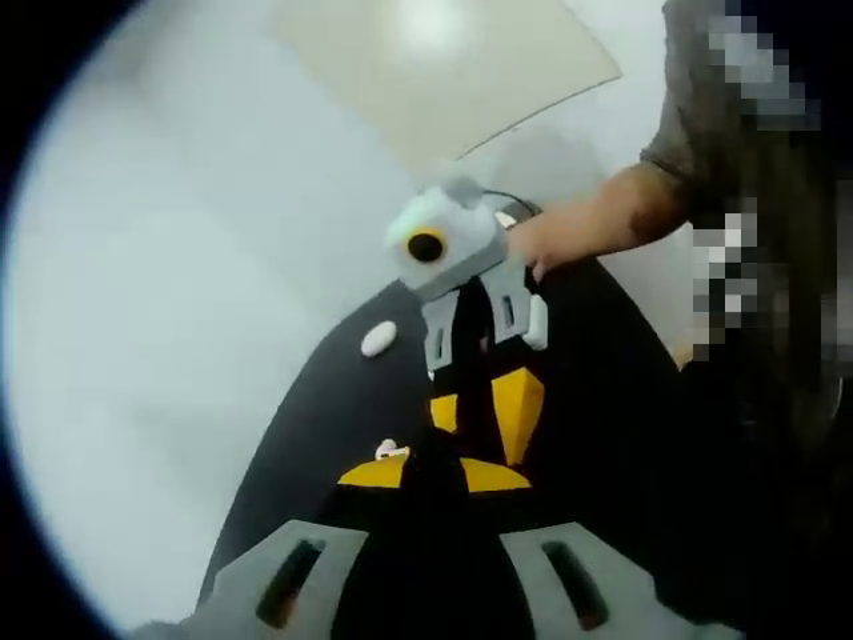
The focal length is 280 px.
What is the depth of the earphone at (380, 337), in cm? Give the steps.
Physical size ~ 6.8 cm
Opposite edges: (363, 355), (395, 323)
Size in pixels = sqrt((395 - 363)**2 + (355 - 323)**2) = 45 px
Depth = focal length * physical size / size in pixels = 280 * 6.8 / 45 = 42.3 cm
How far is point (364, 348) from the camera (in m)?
0.41
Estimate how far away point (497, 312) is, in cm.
17.1
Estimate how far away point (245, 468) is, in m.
0.45
